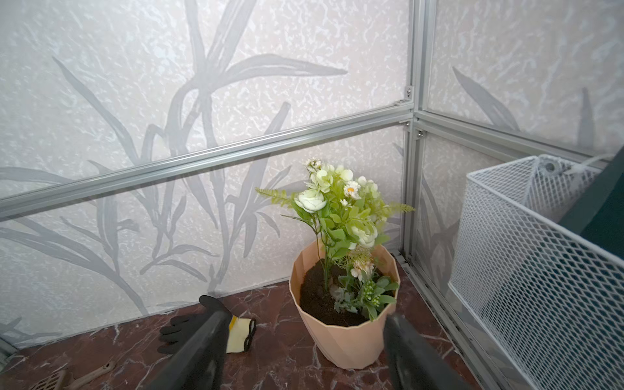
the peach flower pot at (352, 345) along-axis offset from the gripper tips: 160 mm
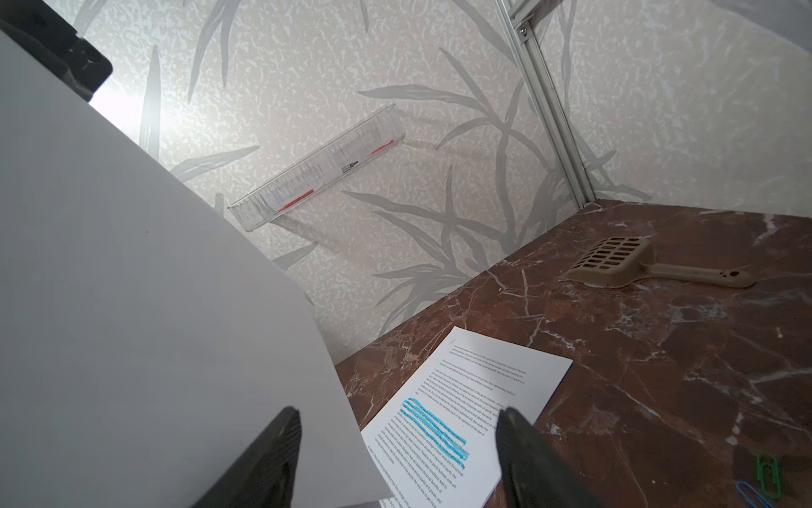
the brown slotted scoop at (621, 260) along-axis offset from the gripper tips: 289 mm
